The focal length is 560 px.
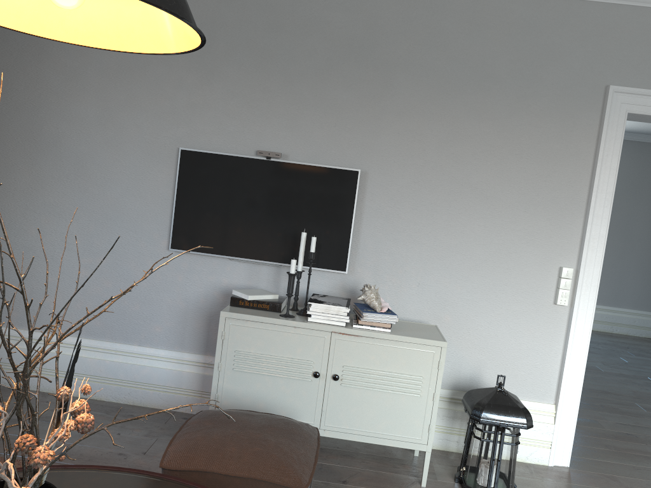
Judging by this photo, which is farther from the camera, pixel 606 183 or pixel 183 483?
pixel 606 183

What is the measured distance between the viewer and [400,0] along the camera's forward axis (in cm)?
319

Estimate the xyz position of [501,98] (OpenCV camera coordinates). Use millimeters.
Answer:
(996, -802, 3194)

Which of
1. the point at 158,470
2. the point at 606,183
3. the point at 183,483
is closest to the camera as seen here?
the point at 183,483

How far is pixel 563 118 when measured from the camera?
318 cm

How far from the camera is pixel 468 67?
10.5ft

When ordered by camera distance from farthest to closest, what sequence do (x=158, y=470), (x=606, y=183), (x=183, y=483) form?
(x=606, y=183)
(x=158, y=470)
(x=183, y=483)

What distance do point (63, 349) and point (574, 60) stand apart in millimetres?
3438

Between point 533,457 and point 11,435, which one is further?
point 533,457

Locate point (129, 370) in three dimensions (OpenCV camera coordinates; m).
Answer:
(-1.18, 0.79, 3.40)

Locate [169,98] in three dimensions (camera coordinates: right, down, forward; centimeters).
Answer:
(-92, -83, 331)

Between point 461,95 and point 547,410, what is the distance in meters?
1.89

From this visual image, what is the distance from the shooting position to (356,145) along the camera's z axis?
3263mm

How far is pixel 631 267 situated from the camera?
777 cm

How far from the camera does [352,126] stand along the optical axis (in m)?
3.26

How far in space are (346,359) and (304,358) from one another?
0.21m

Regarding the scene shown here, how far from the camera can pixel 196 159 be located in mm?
3287

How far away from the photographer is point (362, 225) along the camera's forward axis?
3295mm

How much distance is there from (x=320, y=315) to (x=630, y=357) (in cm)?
508

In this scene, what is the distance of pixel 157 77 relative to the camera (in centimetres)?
330

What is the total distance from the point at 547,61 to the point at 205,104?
1964mm

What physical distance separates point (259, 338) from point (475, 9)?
2.17 metres

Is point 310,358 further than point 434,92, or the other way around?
point 434,92
